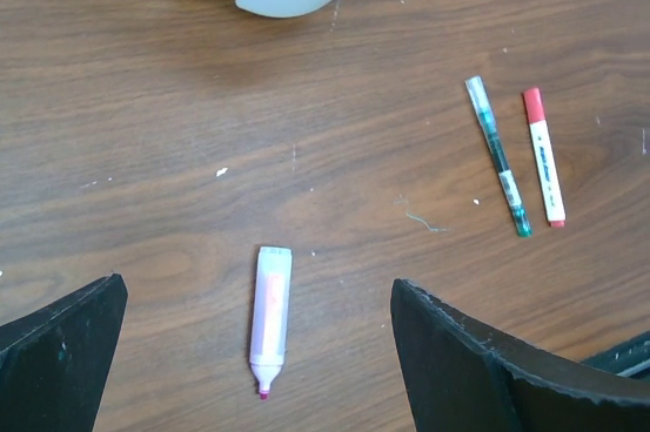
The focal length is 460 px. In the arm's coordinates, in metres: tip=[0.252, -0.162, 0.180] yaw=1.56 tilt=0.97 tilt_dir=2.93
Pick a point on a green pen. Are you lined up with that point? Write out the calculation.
Green pen: at (476, 90)
Spot straight below the gripper: (197, 273)
Error right in the picture ~ 0.228 m
Error up in the picture ~ 0.149 m
Picture right, in the arm's axes = (cos(yaw), sin(yaw)) = (cos(1.56), sin(1.56)) = (0.011, 1.000)
Picture up, in the arm's axes = (-sin(yaw), cos(yaw)) = (-1.000, 0.011)
Move = error right * picture right + error up * picture up = 0.228 * (0.011, 1.000) + 0.149 * (-1.000, 0.011) = (-0.146, 0.230) m
New position = tip + move = (0.252, -0.162) + (-0.146, 0.230) = (0.106, 0.068) m
Length of the move = sqrt((-0.146)**2 + 0.230**2) = 0.272 m
Lined up (within 0.02 m)? 0.272 >= 0.02, so no
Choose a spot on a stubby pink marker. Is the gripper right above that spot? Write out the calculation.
Stubby pink marker: at (534, 102)
Spot straight below the gripper: (197, 273)
Error right in the picture ~ 0.284 m
Error up in the picture ~ 0.144 m
Picture right, in the arm's axes = (cos(yaw), sin(yaw)) = (cos(1.56), sin(1.56)) = (0.011, 1.000)
Picture up, in the arm's axes = (-sin(yaw), cos(yaw)) = (-1.000, 0.011)
Move = error right * picture right + error up * picture up = 0.284 * (0.011, 1.000) + 0.144 * (-1.000, 0.011) = (-0.141, 0.286) m
New position = tip + move = (0.252, -0.162) + (-0.141, 0.286) = (0.111, 0.124) m
Length of the move = sqrt((-0.141)**2 + 0.286**2) = 0.319 m
Lined up (within 0.02 m)? 0.319 >= 0.02, so no
